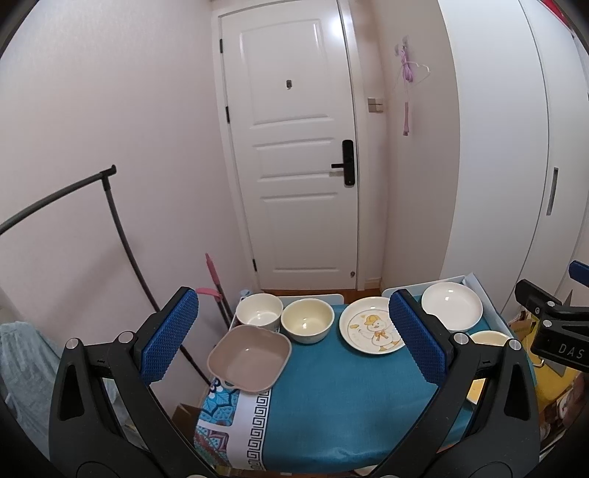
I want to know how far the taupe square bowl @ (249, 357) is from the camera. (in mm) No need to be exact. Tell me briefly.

That's 453mm.

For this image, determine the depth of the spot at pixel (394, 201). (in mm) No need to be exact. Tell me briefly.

1189mm or so.

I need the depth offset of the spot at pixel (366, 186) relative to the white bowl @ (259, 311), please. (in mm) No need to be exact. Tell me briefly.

The gap is 690mm.

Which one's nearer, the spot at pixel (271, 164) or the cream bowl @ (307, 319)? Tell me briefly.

The cream bowl @ (307, 319), it seems.

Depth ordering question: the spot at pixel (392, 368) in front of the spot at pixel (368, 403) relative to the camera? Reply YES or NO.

NO

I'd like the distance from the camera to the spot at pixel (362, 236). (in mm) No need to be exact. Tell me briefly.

Roughly 1389mm from the viewpoint.

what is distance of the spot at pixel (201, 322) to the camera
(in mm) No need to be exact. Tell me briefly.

Its depth is about 893mm.

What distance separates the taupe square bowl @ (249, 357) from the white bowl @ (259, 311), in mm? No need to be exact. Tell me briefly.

Estimated: 141mm.

